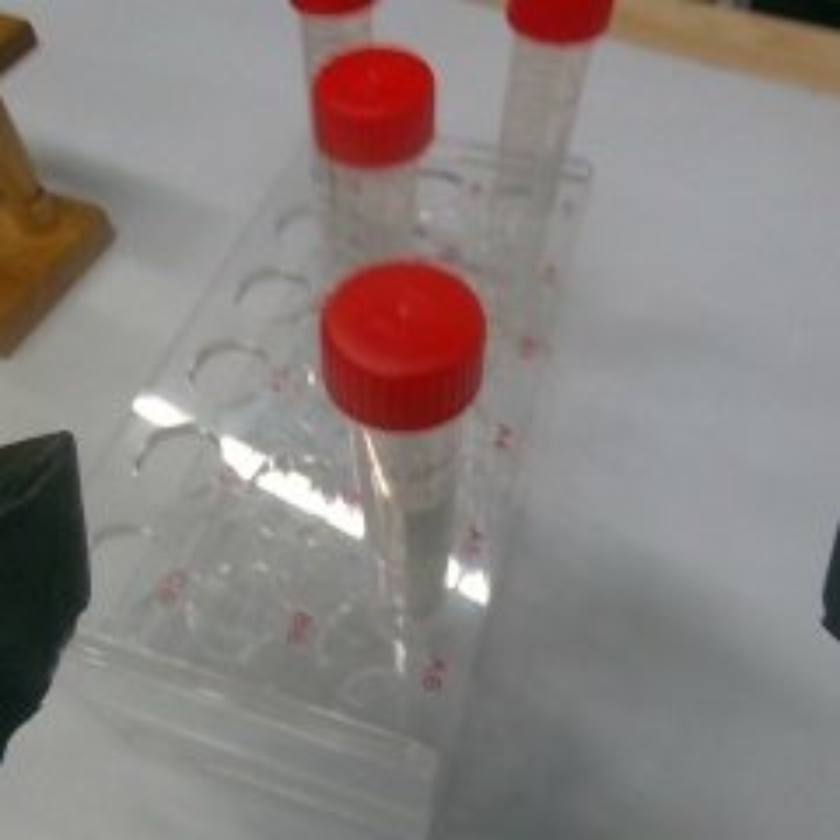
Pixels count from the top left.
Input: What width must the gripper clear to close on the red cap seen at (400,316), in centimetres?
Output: 2 centimetres
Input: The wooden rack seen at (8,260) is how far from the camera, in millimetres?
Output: 267 millimetres
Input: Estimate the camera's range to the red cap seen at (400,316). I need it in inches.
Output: 4 inches
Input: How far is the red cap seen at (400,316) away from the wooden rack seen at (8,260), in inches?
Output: 9 inches
